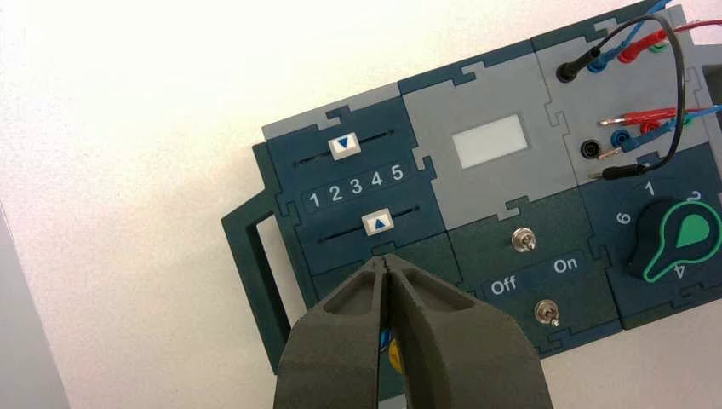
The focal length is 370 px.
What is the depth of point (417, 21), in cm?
34.8
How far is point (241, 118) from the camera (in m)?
0.347
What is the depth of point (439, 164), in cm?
26.3
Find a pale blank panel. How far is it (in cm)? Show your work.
Position in the image: (490, 141)
Edge pixels: (457, 152), (522, 130)
Size in the image = sqrt((522 - 457)**2 + (152 - 130)**2) = 69 px
Actual size ~ 4.9 cm
Distance = focal length * actual size / size in the image = 370 * 4.9 / 69 = 26.3 cm
